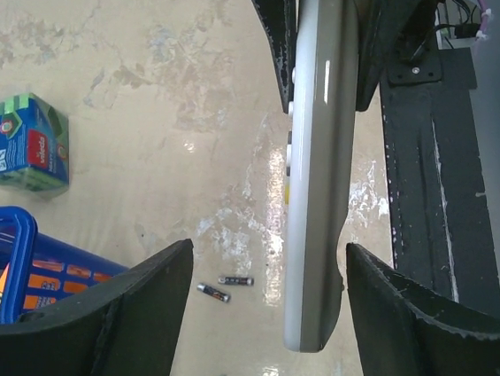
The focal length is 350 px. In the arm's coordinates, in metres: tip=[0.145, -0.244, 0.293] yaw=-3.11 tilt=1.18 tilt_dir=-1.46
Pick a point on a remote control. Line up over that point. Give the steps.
Remote control: pixel (317, 155)
Where the gripper would land: (321, 289)
Error right in the image ≈ 0.027 m
Error up in the image ≈ 0.022 m
Image right, in the arm's axes = (cos(yaw), sin(yaw)) = (cos(-3.11), sin(-3.11)) = (-1.000, -0.032)
Image up, in the arm's axes = (-sin(yaw), cos(yaw)) = (0.032, -1.000)
Move = error right × image right + error up × image up = 0.027 × (-1.000, -0.032) + 0.022 × (0.032, -1.000) = (-0.026, -0.023) m
Goal = tip + move = (0.145, -0.244) + (-0.026, -0.023) = (0.119, -0.267) m
Distance to move = √((-0.026)² + (-0.023)²) = 0.035 m
Lined up to begin with (within 0.02 m)? 0.035 ≥ 0.02, so no
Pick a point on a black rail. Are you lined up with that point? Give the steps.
Black rail: pixel (441, 199)
Where the gripper would land: (321, 289)
Error right in the image ≈ 0.149 m
Error up in the image ≈ 0.101 m
Image right, in the arm's axes = (cos(yaw), sin(yaw)) = (cos(-3.11), sin(-3.11)) = (-1.000, -0.032)
Image up, in the arm's axes = (-sin(yaw), cos(yaw)) = (0.032, -1.000)
Move = error right × image right + error up × image up = 0.149 × (-1.000, -0.032) + 0.101 × (0.032, -1.000) = (-0.146, -0.106) m
Goal = tip + move = (0.145, -0.244) + (-0.146, -0.106) = (-0.001, -0.350) m
Distance to move = √((-0.146)² + (-0.106)²) = 0.180 m
Lined up (within 0.02 m)? 0.180 ≥ 0.02, so no
